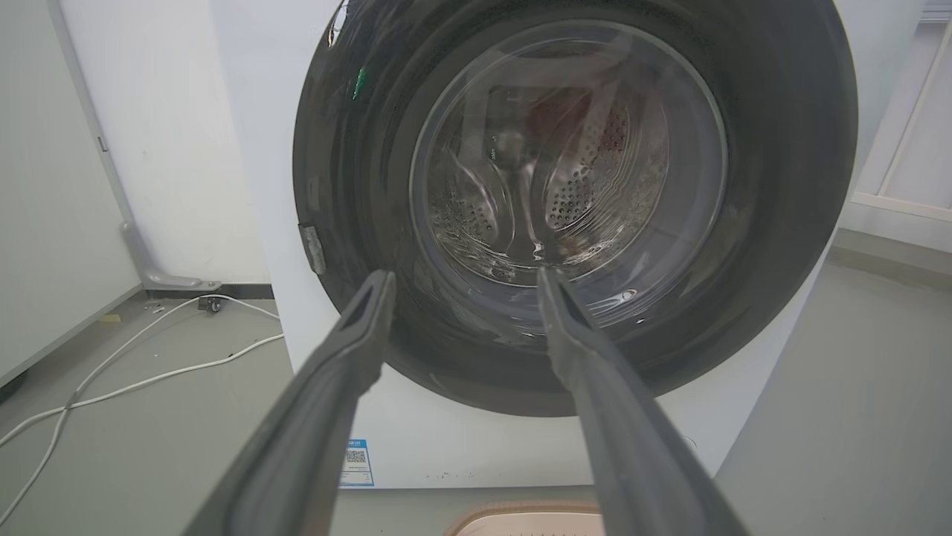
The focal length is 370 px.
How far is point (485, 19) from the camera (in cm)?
27.2
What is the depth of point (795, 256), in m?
0.34
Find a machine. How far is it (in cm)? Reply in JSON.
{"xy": [465, 279], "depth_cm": 41.5}
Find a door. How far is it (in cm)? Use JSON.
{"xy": [781, 187], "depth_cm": 31.8}
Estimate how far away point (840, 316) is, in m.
0.98
